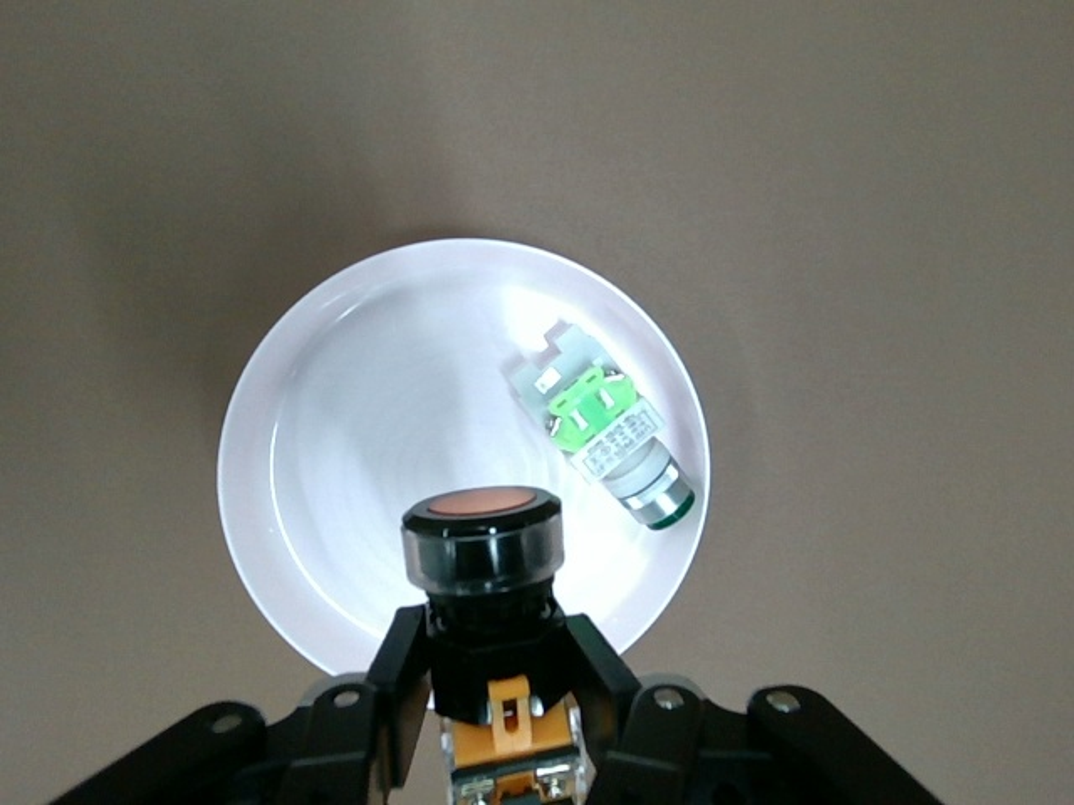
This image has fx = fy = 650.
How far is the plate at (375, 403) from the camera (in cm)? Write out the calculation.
True size ≈ 18.1 cm
Edge pixels: (219, 470), (706, 430)
Apparent size = √((706 - 219)² + (470 - 430)²) = 489 px
Depth = focal length × true size / apparent size = 650 × 18.1 / 489 = 24.1 cm
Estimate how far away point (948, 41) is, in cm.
25.2
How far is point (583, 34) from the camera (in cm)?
23.6
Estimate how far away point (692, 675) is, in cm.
28.9
